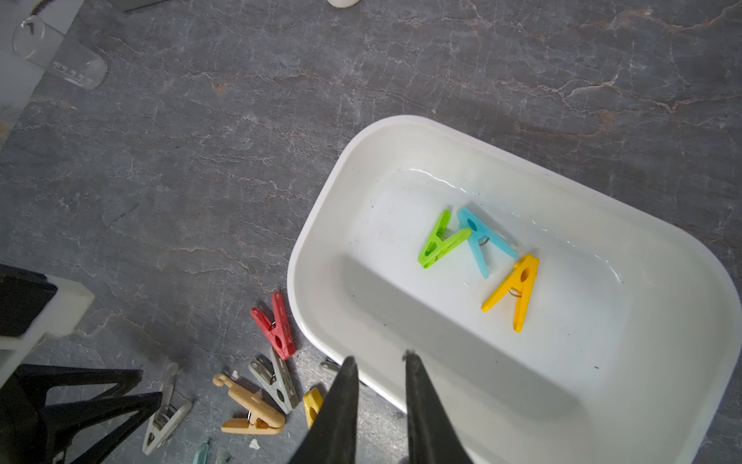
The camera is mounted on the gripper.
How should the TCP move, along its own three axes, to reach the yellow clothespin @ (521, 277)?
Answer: right: 11.4 centimeters / down: 3.9 centimeters / forward: 10.6 centimeters
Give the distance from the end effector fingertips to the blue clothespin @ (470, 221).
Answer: about 15.3 centimeters
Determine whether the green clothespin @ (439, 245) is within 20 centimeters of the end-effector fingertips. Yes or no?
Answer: yes
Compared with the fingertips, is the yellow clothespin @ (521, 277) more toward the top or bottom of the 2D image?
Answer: top
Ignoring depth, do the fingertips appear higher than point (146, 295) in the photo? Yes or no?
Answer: no
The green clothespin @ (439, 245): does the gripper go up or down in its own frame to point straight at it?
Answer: down
